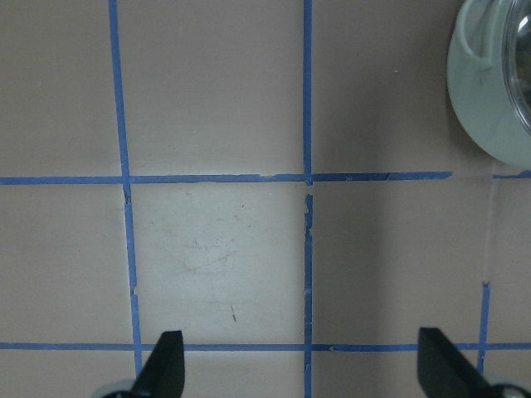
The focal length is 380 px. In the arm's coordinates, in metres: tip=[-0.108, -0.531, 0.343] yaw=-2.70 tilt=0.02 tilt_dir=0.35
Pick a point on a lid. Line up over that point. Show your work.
Lid: pixel (517, 60)
Where the gripper would land: (284, 214)
Gap right in the image ~ 0.218 m
Gap up in the image ~ 0.161 m
Image right, in the arm's axes = (cos(yaw), sin(yaw)) = (cos(-2.70), sin(-2.70)) = (-0.904, -0.427)
Image up, in the arm's axes = (-sin(yaw), cos(yaw)) = (0.427, -0.904)
Move = gap right * image right + gap up * image up = 0.218 * (-0.904, -0.427) + 0.161 * (0.427, -0.904) = (-0.128, -0.239) m
New position = tip + move = (-0.108, -0.531) + (-0.128, -0.239) = (-0.236, -0.770) m
Distance to move = sqrt((-0.128)**2 + (-0.239)**2) = 0.271 m
Lined up before the move (within 0.02 m)? 0.271 >= 0.02, so no
